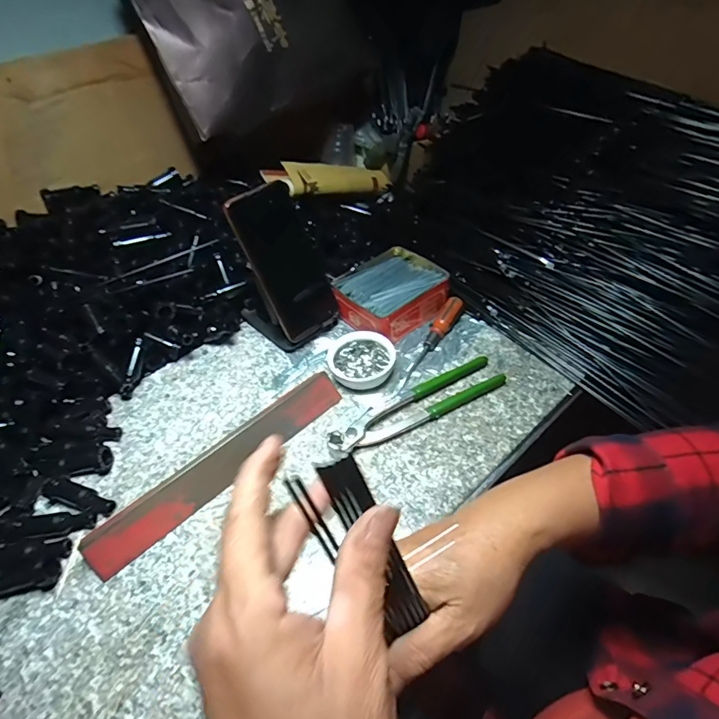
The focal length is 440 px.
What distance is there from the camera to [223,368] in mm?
524

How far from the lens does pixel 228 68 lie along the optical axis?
546mm

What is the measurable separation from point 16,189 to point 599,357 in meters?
0.722

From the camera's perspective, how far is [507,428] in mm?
435

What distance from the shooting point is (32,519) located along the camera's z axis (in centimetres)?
39.0

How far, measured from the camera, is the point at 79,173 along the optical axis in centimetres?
59.0

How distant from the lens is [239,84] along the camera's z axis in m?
0.557

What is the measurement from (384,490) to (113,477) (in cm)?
26.3

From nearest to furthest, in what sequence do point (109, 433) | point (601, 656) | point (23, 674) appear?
point (23, 674), point (601, 656), point (109, 433)

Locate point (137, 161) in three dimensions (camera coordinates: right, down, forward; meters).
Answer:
(-0.316, -0.282, 0.631)

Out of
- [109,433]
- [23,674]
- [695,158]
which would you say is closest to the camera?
[23,674]

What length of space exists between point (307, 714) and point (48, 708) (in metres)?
0.295

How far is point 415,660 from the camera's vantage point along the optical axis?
236 mm

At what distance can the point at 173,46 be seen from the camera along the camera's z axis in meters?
0.520

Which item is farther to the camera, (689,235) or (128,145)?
(128,145)

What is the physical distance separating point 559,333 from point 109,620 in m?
0.508

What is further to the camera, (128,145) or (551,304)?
(128,145)

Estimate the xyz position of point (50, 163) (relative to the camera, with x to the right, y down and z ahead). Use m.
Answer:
(-0.394, -0.250, 0.566)

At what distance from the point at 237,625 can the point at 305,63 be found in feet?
2.630

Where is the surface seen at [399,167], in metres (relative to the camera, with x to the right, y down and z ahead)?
(0.069, -0.329, 0.758)

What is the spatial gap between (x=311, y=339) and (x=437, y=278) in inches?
6.77

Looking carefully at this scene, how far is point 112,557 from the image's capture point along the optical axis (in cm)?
36.4

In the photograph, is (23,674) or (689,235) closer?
(23,674)
